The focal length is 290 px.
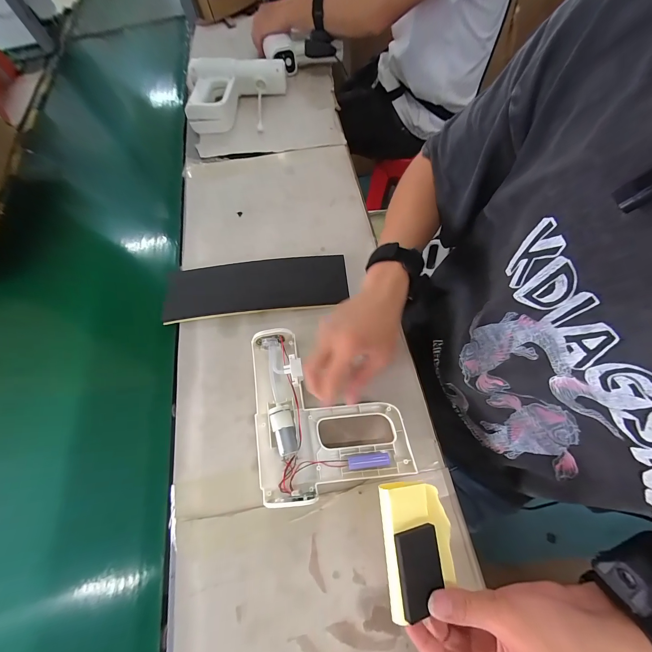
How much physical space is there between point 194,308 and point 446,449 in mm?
459

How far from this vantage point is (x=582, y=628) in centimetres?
20.9

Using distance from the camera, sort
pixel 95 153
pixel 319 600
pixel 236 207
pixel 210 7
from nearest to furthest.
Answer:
pixel 319 600 → pixel 236 207 → pixel 210 7 → pixel 95 153

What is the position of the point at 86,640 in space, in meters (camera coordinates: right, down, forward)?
(-0.582, 0.763, 0.695)

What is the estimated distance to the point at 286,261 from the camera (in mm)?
477

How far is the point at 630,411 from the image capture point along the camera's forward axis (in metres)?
0.210

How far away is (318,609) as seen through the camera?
1.021ft

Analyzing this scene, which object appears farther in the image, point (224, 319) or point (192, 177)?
point (192, 177)

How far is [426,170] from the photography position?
0.376 meters

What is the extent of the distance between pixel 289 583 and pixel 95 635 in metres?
0.808

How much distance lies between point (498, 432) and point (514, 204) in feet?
0.905

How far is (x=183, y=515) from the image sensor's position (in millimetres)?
350

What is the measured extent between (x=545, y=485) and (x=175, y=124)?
1.540 meters

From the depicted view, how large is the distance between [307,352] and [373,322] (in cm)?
15.3

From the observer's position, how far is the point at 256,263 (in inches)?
18.78

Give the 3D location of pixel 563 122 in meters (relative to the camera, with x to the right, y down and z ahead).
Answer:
(0.169, -0.145, 0.204)

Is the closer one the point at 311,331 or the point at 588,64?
the point at 588,64

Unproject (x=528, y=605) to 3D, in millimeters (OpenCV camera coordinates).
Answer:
(158, 217, 223)

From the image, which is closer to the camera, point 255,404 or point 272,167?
point 255,404

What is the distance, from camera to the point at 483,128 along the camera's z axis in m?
0.293

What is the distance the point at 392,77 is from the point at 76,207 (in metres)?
1.383

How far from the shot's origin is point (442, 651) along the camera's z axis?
0.227 metres

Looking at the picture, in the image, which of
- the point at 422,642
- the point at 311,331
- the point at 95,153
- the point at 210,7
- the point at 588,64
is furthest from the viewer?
the point at 95,153
